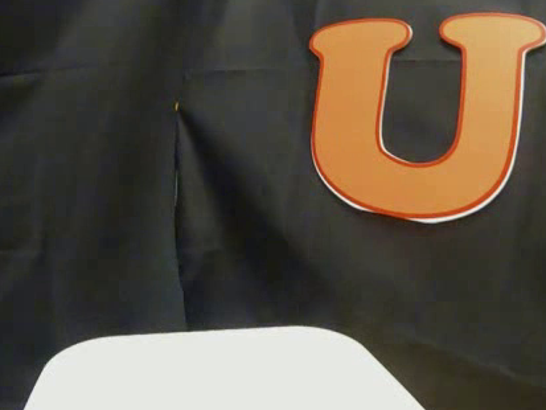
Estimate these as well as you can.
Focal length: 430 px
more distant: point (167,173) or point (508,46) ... point (167,173)
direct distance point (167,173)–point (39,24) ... 41.0 cm
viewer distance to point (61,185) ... 66.3 cm
